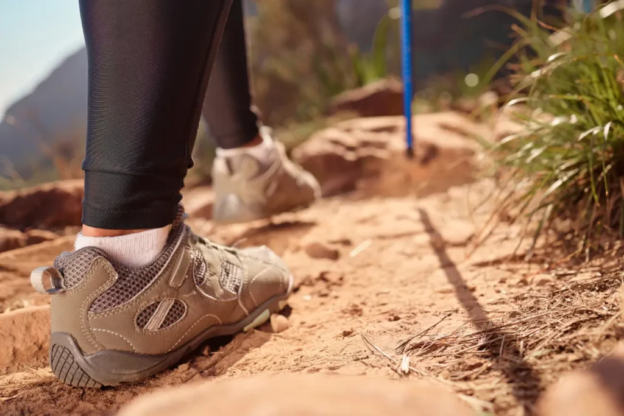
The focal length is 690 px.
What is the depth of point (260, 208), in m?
1.125
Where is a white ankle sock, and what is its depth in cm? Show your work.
Position in the image: (129, 245)
Edges: (74, 246), (164, 245)
Apparent size = √((164 - 74)² + (246 - 245)²) = 90 px
Real size ≈ 8.7 cm
Distance = focal length × real size / apparent size = 690 × 8.7 / 90 = 66.7 cm
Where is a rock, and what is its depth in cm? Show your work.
Position in the image: (387, 159)
Edges: (295, 161), (475, 150)
Apparent size = √((475 - 295)² + (161 - 150)²) = 180 px
Real size ≈ 42.3 cm
Distance = focal length × real size / apparent size = 690 × 42.3 / 180 = 162.1 cm
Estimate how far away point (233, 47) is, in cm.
100.3
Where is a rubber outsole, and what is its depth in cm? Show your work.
Position in the image: (139, 362)
Edges: (55, 373), (281, 308)
Apparent size = √((281 - 55)² + (373 - 308)²) = 235 px
Real size ≈ 22.4 cm
Distance = focal length × real size / apparent size = 690 × 22.4 / 235 = 65.8 cm
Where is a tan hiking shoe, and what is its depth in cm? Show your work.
Position in the image: (153, 305)
Edges: (52, 331), (289, 273)
Apparent size = √((289 - 52)² + (331 - 273)²) = 244 px
Real size ≈ 24.0 cm
Distance = focal length × real size / apparent size = 690 × 24.0 / 244 = 67.9 cm
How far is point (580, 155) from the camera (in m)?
0.847
